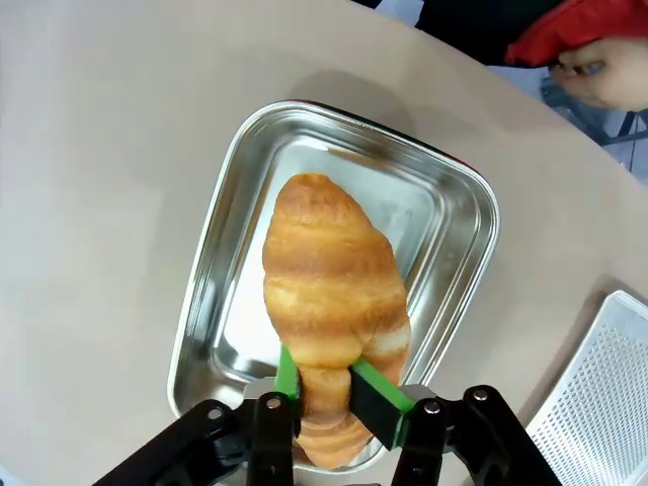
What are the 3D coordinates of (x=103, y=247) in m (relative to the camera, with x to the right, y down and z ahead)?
(-0.149, -0.002, 0.216)

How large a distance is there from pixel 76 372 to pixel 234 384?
14.4 cm

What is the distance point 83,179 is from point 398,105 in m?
0.206

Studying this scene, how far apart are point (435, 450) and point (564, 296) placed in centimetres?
20.8

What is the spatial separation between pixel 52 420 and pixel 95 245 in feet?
0.690

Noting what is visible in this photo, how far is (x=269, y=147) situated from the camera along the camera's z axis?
19.6 cm

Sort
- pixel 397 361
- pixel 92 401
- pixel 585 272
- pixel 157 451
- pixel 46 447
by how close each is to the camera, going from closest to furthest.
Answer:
pixel 157 451
pixel 397 361
pixel 585 272
pixel 92 401
pixel 46 447

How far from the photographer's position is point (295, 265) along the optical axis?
11.6 centimetres

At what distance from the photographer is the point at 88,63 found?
7.26 inches

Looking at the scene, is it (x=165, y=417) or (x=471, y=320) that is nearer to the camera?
(x=471, y=320)

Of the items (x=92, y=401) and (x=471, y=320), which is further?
(x=92, y=401)

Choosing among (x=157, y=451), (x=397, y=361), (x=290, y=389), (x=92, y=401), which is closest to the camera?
(x=157, y=451)

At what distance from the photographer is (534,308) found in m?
0.227

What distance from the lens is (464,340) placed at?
0.232 m

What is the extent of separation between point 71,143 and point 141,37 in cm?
8.4

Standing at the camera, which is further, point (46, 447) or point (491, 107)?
point (46, 447)

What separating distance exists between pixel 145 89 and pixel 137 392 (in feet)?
0.718

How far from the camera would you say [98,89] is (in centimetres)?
19.0

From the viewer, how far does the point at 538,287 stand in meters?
0.223

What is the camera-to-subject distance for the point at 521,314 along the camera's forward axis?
22.8 centimetres

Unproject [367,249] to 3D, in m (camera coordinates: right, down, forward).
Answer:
(0.014, 0.000, 0.119)

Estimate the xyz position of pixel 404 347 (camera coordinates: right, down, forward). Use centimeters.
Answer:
(3.1, 3.9, 13.9)

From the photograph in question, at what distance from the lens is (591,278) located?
222 millimetres
